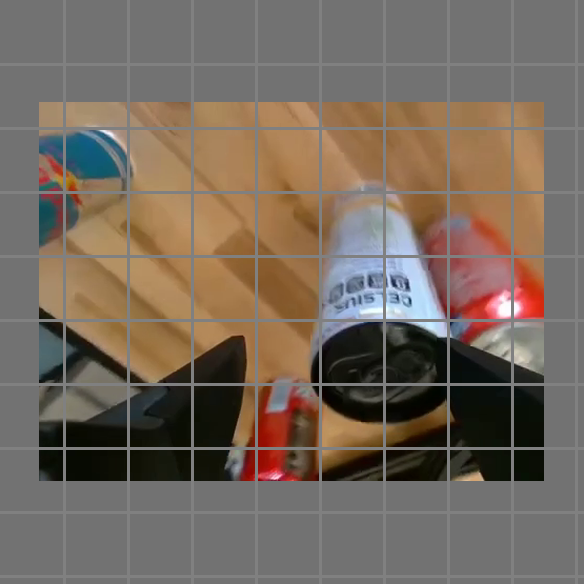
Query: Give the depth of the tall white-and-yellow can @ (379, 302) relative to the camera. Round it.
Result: 0.12 metres
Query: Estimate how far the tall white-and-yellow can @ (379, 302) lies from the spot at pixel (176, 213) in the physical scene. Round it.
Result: 0.21 metres
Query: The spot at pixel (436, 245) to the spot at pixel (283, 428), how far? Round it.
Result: 0.20 metres
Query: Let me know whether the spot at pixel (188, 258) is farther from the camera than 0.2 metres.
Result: yes
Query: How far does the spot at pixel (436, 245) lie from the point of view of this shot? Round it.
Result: 0.22 metres
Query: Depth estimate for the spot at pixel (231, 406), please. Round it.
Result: 0.09 metres
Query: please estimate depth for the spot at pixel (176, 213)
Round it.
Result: 0.28 metres
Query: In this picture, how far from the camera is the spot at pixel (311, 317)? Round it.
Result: 0.31 metres
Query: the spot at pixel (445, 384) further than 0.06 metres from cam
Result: yes
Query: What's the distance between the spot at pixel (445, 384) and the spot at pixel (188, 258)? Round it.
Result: 0.25 metres
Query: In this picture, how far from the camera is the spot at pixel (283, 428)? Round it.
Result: 0.30 metres
